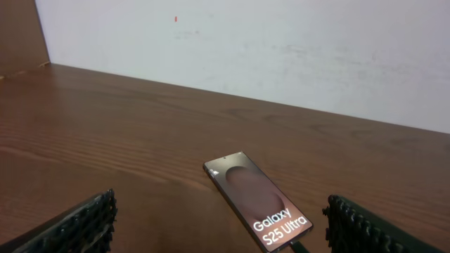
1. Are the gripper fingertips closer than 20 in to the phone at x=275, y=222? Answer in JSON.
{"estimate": true}
